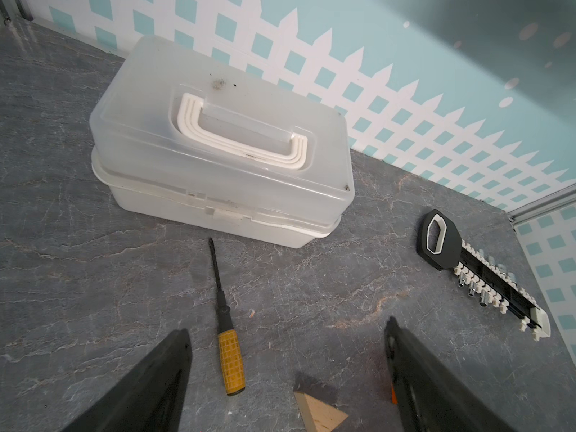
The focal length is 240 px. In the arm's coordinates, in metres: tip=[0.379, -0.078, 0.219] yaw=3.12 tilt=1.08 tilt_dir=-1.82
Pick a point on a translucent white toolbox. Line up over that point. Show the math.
Translucent white toolbox: at (218, 152)
Spot straight below the gripper: (209, 363)
Error right in the picture ≈ -0.036 m, after correcting for the viewing angle (in raw pixels, the point is right of the landing spot)
Error up in the picture ≈ 0.150 m
Picture right, in the arm's axes = (cos(yaw), sin(yaw)) = (cos(3.12), sin(3.12)) = (-1.000, 0.022)
Picture up, in the arm's axes = (-sin(yaw), cos(yaw)) = (-0.022, -1.000)
Move = error right × picture right + error up × picture up = -0.036 × (-1.000, 0.022) + 0.150 × (-0.022, -1.000) = (0.033, -0.151) m
Goal = tip + move = (0.379, -0.078) + (0.033, -0.151) = (0.412, -0.229) m
Length of the move = √(0.033² + (-0.151)²) = 0.155 m
Lined up before the move (within 0.02 m)? 0.155 ≥ 0.02, so no
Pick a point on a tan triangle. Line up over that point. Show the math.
Tan triangle: at (322, 417)
Spot straight below the gripper: (209, 363)
Error right in the picture ≈ 0.117 m
Error up in the picture ≈ -0.043 m
Picture right, in the arm's axes = (cos(yaw), sin(yaw)) = (cos(3.12), sin(3.12)) = (-1.000, 0.022)
Picture up, in the arm's axes = (-sin(yaw), cos(yaw)) = (-0.022, -1.000)
Move = error right × picture right + error up × picture up = 0.117 × (-1.000, 0.022) + (-0.043) × (-0.022, -1.000) = (-0.116, 0.046) m
Goal = tip + move = (0.379, -0.078) + (-0.116, 0.046) = (0.263, -0.032) m
Length of the move = √((-0.116)² + 0.046²) = 0.125 m
Lined up before the move (within 0.02 m)? 0.125 ≥ 0.02, so no
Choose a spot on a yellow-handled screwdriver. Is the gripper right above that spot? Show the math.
Yellow-handled screwdriver: at (230, 351)
Spot straight below the gripper: (209, 363)
Error right in the picture ≈ 0.017 m
Error up in the picture ≈ 0.010 m
Picture right, in the arm's axes = (cos(yaw), sin(yaw)) = (cos(3.12), sin(3.12)) = (-1.000, 0.022)
Picture up, in the arm's axes = (-sin(yaw), cos(yaw)) = (-0.022, -1.000)
Move = error right × picture right + error up × picture up = 0.017 × (-1.000, 0.022) + 0.010 × (-0.022, -1.000) = (-0.017, -0.010) m
Goal = tip + move = (0.379, -0.078) + (-0.017, -0.010) = (0.362, -0.088) m
Length of the move = √((-0.017)² + (-0.010)²) = 0.01972 m
Lined up (within 0.02 m)? 0.01972 < 0.02, so yes
